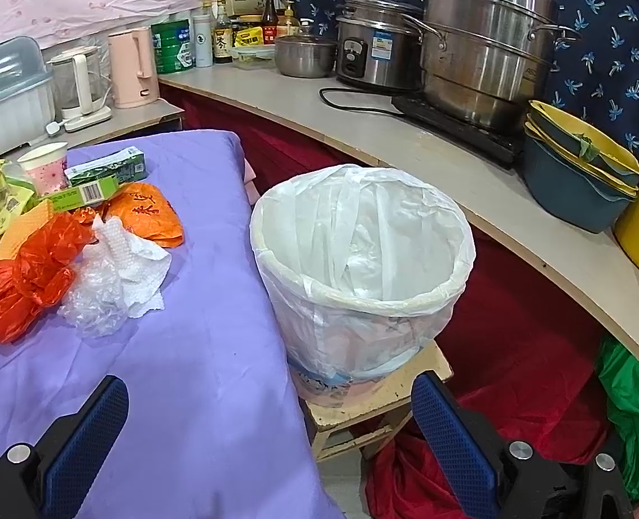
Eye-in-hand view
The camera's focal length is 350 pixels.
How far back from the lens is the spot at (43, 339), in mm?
248 mm
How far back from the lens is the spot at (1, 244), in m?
0.295 m
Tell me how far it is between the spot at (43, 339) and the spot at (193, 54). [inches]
41.7 in
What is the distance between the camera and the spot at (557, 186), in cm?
43.6 cm
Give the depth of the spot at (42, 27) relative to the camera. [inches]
23.9 in
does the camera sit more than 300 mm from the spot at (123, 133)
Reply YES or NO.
YES
